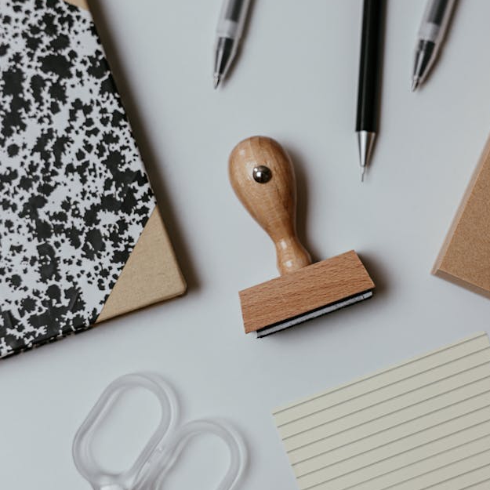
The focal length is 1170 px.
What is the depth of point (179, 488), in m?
0.43
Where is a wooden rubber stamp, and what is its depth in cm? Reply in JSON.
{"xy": [293, 260], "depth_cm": 42.0}
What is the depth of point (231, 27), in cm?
43.9
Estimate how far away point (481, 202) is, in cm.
42.2
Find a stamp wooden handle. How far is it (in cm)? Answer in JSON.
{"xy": [269, 197], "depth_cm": 41.8}
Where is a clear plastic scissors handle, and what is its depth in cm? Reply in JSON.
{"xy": [143, 475], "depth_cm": 42.2}
